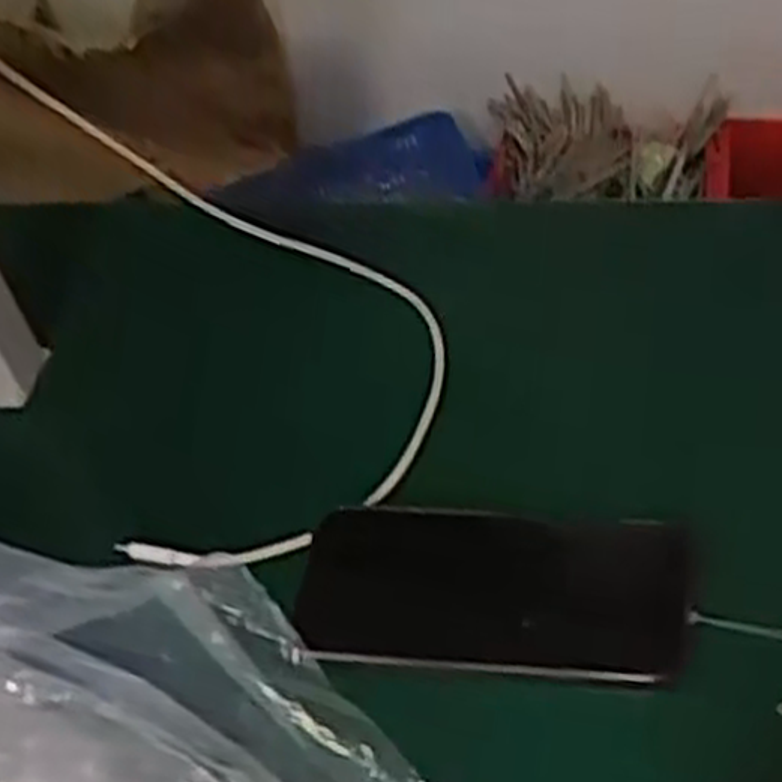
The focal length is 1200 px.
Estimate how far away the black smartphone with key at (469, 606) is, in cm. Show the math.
Opposite edges: (301, 581), (692, 608)
Physical span: about 16.0 cm
Span in the image = sqrt((692 - 301)^2 + (608 - 581)^2) = 392 px
Distance = focal length * physical span / span in the image = 1200 * 16.0 / 392 = 49.0 cm
